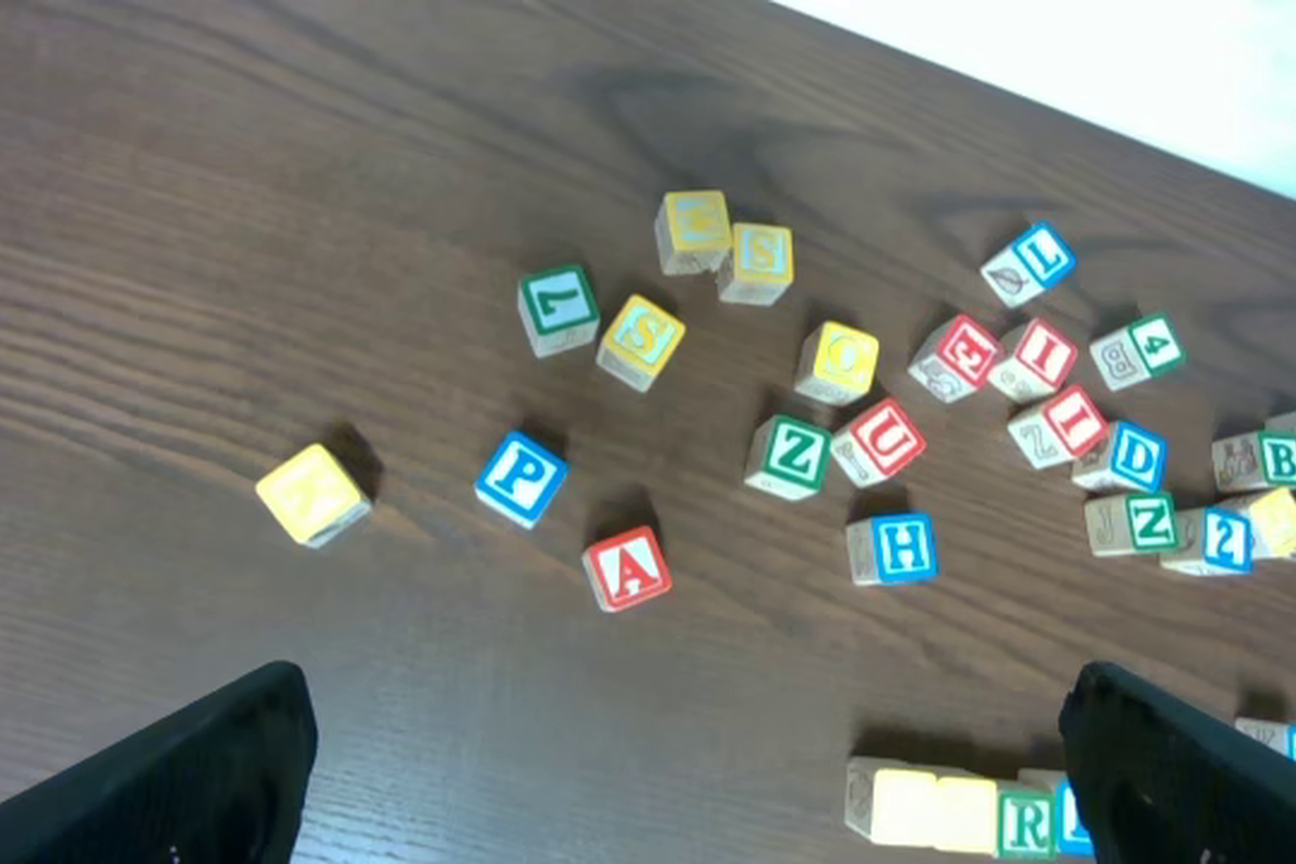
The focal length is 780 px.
| the yellow-topped block located at (318,502) z distance from camera (millimeters) | 316 |
| the yellow-topped block located at (318,502) width (real) (millimeters) | 31 |
